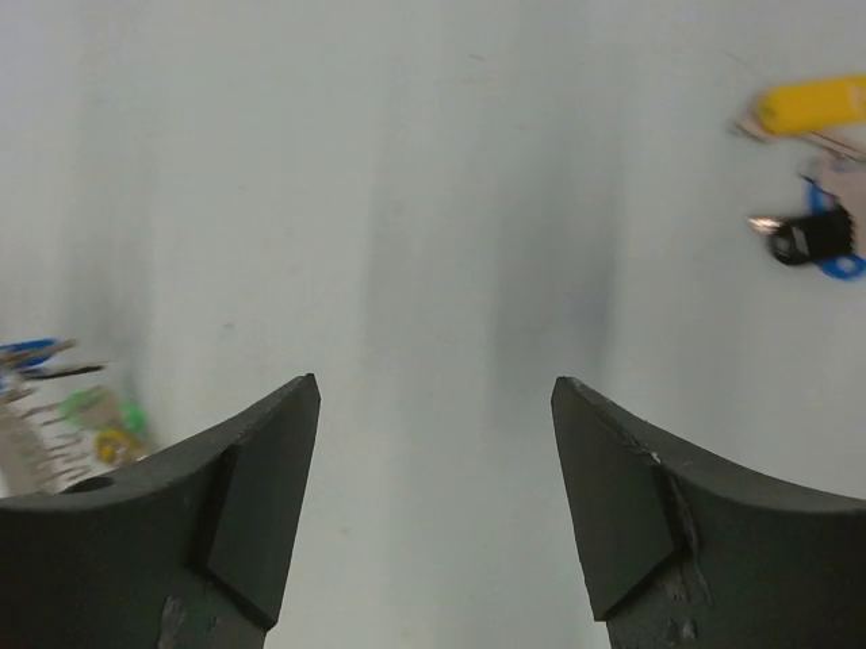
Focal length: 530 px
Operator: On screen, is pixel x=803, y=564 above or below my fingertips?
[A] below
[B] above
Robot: [A] below
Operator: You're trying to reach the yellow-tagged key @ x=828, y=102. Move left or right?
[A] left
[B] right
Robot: [B] right
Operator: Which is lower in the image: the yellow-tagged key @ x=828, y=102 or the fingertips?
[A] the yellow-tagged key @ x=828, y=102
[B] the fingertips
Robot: [B] the fingertips
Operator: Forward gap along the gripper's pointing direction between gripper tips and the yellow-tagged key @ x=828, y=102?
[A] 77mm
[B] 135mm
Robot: [B] 135mm
